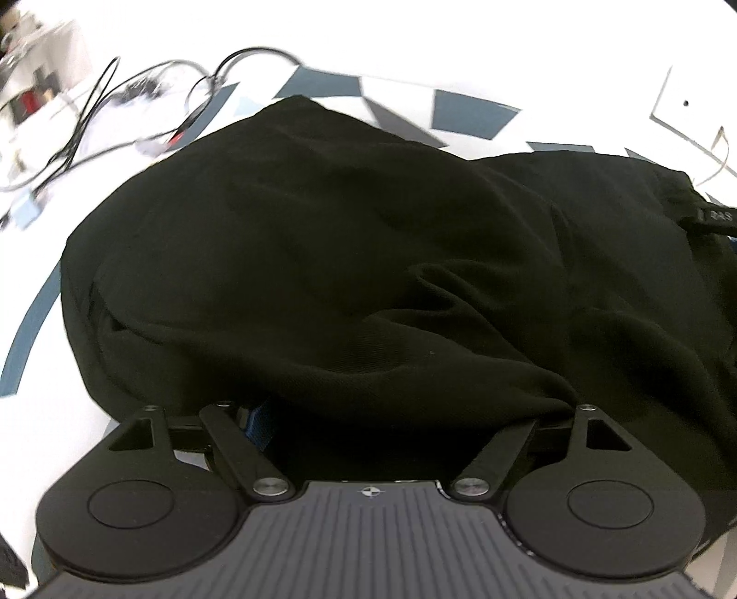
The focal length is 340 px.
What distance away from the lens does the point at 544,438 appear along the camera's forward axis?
84mm

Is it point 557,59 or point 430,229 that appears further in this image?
point 557,59

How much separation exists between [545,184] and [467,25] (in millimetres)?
248

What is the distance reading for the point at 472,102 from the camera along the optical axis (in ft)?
1.164

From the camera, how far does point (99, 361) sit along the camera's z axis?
0.435ft

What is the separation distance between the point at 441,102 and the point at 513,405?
0.373 meters

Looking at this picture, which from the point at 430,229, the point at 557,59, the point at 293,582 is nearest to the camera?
the point at 293,582

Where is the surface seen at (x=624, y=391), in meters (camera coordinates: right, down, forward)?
(0.137, 0.047, 0.145)

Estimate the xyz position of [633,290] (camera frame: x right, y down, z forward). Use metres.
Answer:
(0.178, -0.010, 0.183)

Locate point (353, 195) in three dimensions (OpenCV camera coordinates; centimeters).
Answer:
(-1.0, -6.1, 18.6)

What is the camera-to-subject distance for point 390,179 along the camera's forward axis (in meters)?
0.185

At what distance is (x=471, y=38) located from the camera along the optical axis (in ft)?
1.028

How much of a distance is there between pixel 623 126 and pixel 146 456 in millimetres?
570

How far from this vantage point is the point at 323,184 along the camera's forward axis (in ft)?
0.617

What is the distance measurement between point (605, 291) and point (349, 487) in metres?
0.200

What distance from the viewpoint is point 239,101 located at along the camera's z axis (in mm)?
347

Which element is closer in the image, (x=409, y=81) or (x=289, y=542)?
(x=289, y=542)

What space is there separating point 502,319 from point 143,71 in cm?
62.2

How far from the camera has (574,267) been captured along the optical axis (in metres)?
0.193

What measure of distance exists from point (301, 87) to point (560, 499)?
0.453 meters

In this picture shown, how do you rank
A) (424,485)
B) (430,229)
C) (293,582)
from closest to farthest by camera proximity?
(293,582), (424,485), (430,229)

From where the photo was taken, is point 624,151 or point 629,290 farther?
point 624,151

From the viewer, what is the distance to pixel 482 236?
0.168 metres
